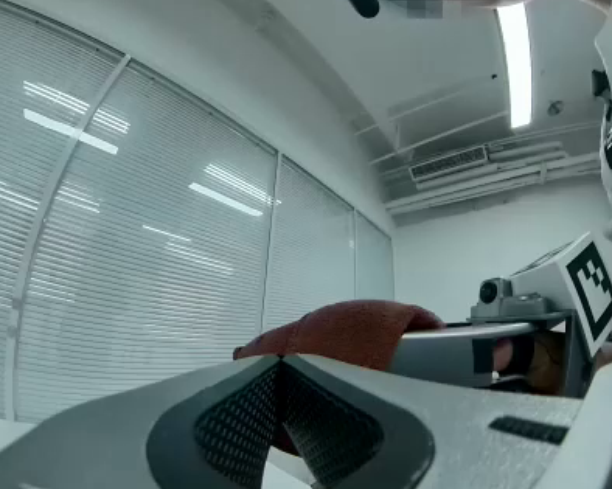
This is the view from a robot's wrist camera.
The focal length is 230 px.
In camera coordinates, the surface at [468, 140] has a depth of 8.5ft.
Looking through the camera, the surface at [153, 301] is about 2.7ft away.
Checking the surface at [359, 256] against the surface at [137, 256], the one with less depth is the surface at [137, 256].
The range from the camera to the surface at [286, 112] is 5.6ft.
